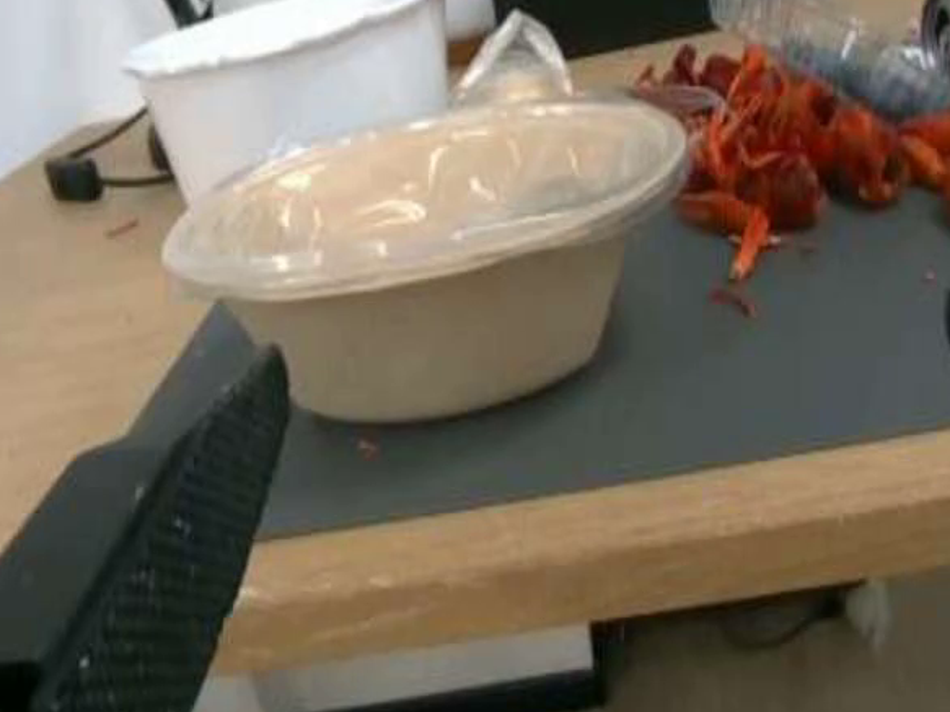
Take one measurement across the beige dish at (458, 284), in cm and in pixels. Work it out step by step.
Real size ≈ 13.5 cm
Edge pixels: (396, 124), (503, 401)
Size in pixels = sqrt((503 - 396)^2 + (401 - 124)^2) = 297 px
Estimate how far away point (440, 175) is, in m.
0.39
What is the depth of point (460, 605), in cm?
25.3
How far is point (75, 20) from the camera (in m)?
0.84
